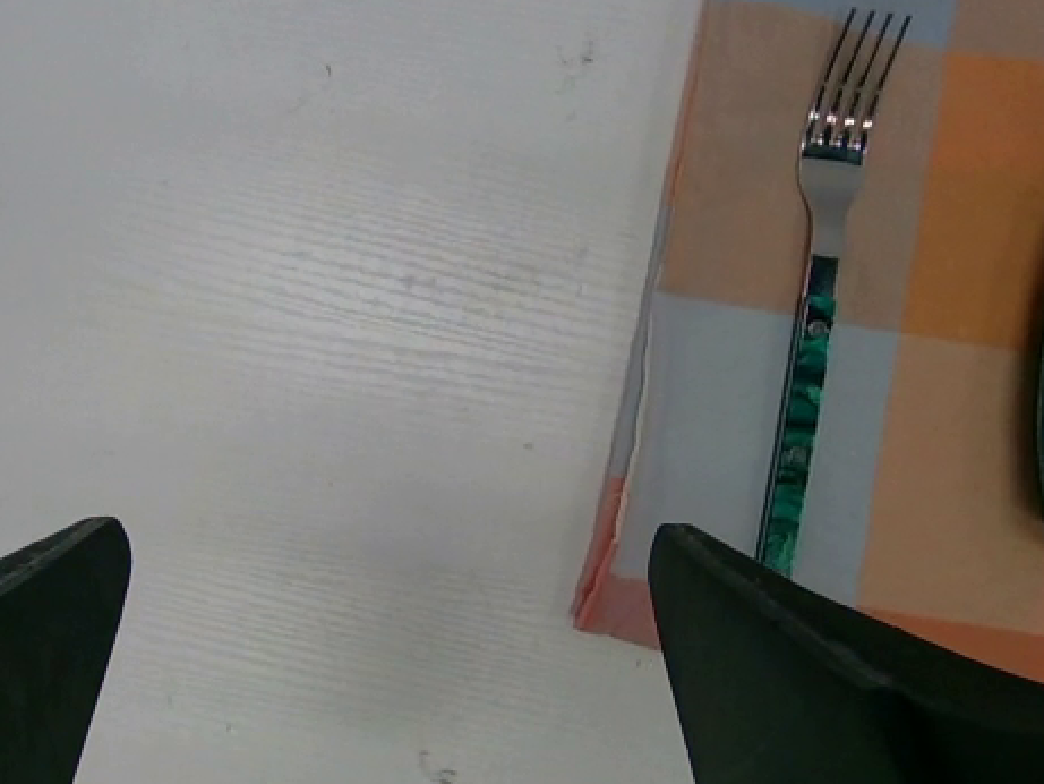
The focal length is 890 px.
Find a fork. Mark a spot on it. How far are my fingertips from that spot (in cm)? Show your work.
Where the fingertips would meet: pixel (389, 538), depth ≈ 14.9 cm
Fork: pixel (845, 105), depth ≈ 32.0 cm
Forward = object depth − fingertip depth = 32.0 − 14.9 = 17.1 cm
Right of the fingertips ≈ 16.0 cm
Down from the fingertips ≈ -13.8 cm
Distance = √(forward² + right² + down²) = √(17.1² + 16.0² + (-13.8)²) = 27.2 cm
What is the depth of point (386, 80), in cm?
32.6
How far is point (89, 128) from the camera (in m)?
0.328
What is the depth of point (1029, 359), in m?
0.325
